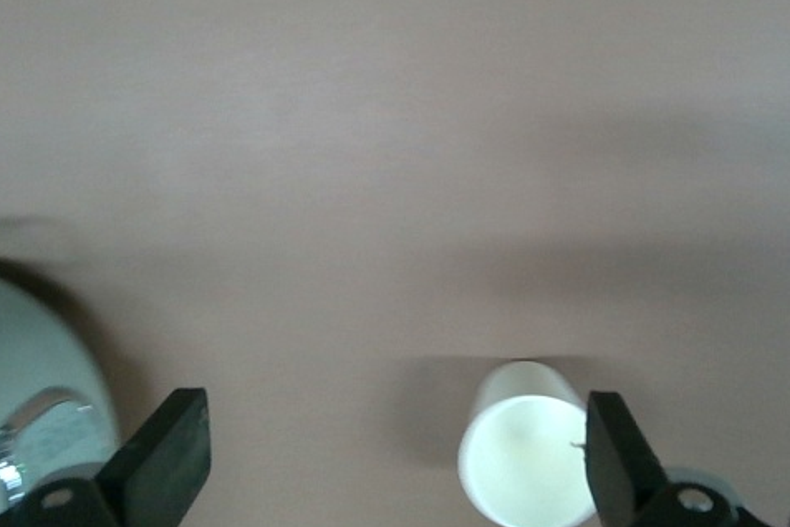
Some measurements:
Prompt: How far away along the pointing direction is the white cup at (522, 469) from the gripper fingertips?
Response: 16.9 cm

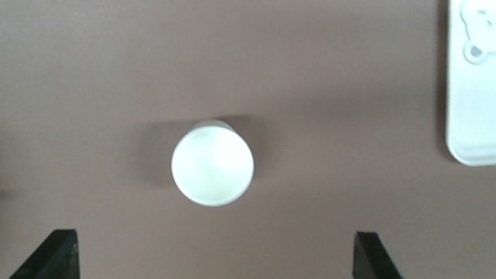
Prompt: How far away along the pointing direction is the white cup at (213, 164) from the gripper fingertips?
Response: 27.9 cm

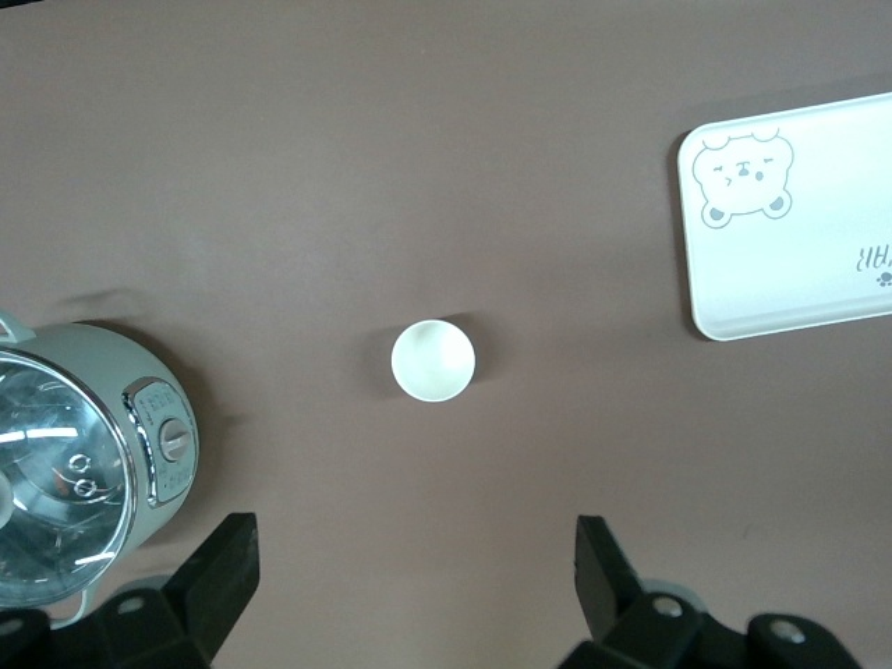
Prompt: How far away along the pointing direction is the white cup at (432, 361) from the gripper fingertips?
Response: 33.8 cm

